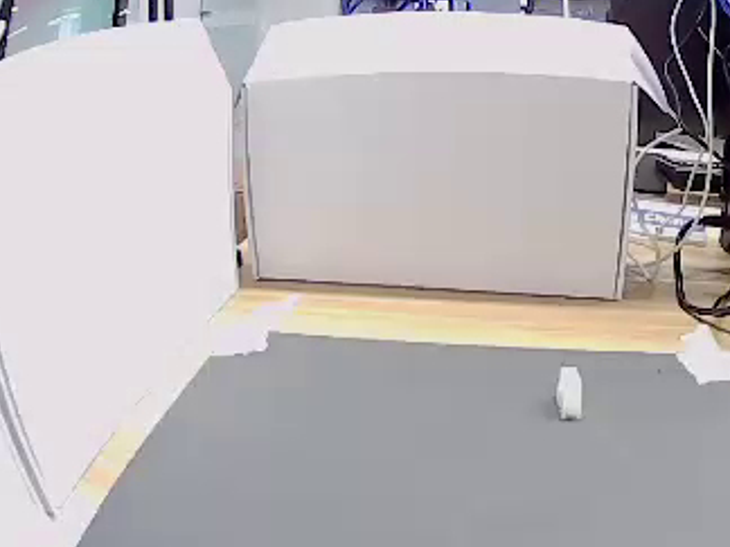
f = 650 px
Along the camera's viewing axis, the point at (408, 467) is 344 mm out.
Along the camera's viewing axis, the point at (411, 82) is 498 mm out.
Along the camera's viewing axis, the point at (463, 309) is 526 mm out.
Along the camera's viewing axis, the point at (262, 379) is 443 mm out.
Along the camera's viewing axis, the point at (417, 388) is 421 mm out.
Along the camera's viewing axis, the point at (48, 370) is 312 mm out.
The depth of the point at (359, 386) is 427 mm.
